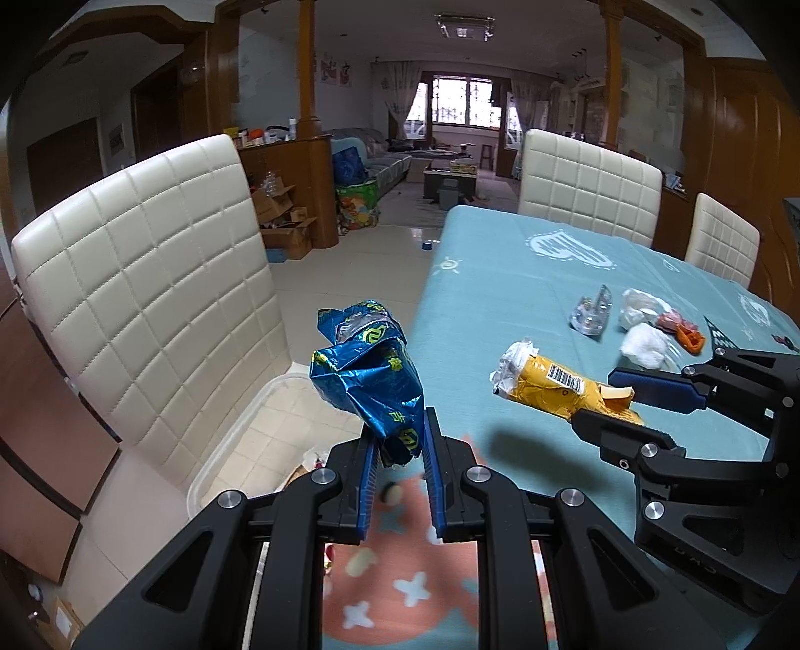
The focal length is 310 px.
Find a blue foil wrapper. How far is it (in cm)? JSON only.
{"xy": [368, 375], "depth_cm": 9.9}
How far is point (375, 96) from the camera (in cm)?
434.9
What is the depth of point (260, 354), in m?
0.548
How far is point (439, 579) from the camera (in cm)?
12.1
